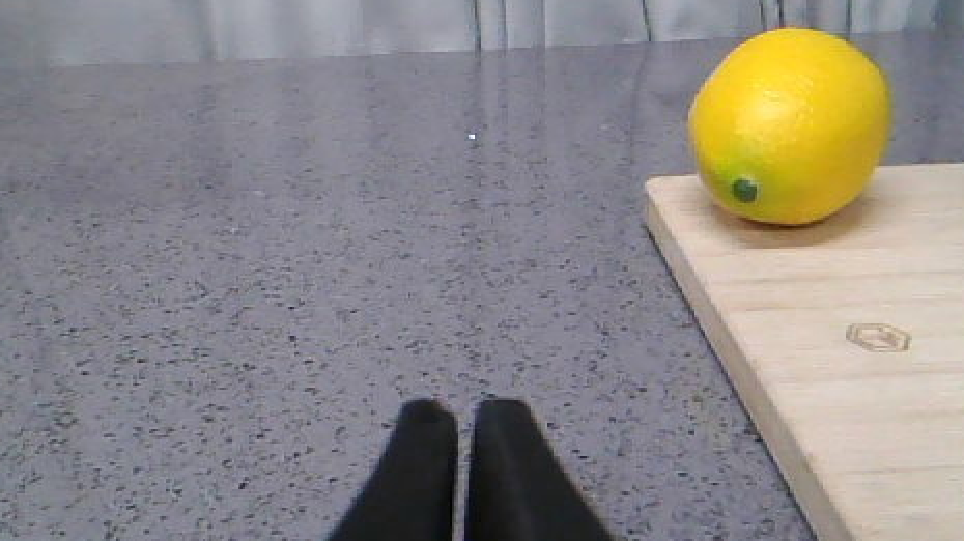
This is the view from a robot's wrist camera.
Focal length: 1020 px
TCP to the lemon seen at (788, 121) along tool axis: 22.6 centimetres
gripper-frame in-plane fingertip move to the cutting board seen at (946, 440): 11.8 centimetres to the right, 7.4 centimetres down
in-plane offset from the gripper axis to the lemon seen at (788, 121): 11.0 centimetres to the right, 2.8 centimetres down
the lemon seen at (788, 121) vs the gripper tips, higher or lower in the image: higher
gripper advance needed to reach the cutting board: 11.2 centimetres
